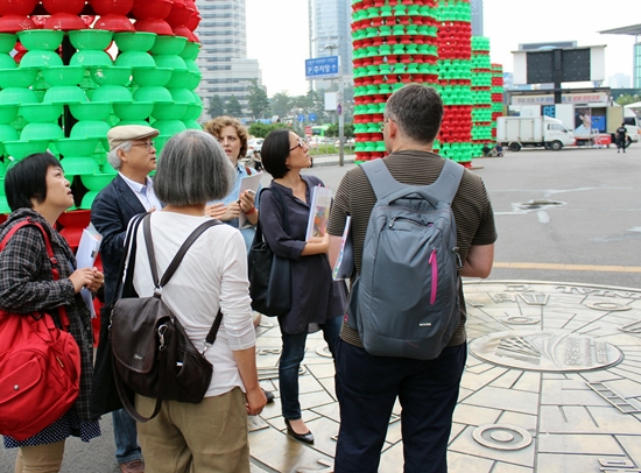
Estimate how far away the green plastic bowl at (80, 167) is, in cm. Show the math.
Edges: (62, 166), (98, 165)
Physical size ≈ 27.0 cm
Size in pixels = √((98 − 62)² + (166 − 165)²) = 36 px
Focal length ≈ 680 px
Distance = focal length × physical size / size in pixels = 680 × 27.0 / 36 = 510.0 cm
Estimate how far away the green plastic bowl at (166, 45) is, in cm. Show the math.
Edges: (153, 44), (185, 45)
Physical size ≈ 24.3 cm
Size in pixels = √((185 − 153)² + (45 − 44)²) = 32 px
Distance = focal length × physical size / size in pixels = 680 × 24.3 / 32 = 516.4 cm
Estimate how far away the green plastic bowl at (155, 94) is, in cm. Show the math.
Edges: (133, 94), (171, 94)
Physical size ≈ 28.6 cm
Size in pixels = 171 − 133 = 38 px
Distance = focal length × physical size / size in pixels = 680 × 28.6 / 38 = 511.8 cm
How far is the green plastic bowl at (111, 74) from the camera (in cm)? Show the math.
Edges: (90, 76), (131, 76)
Physical size ≈ 29.4 cm
Size in pixels = 131 − 90 = 41 px
Distance = focal length × physical size / size in pixels = 680 × 29.4 / 41 = 487.6 cm
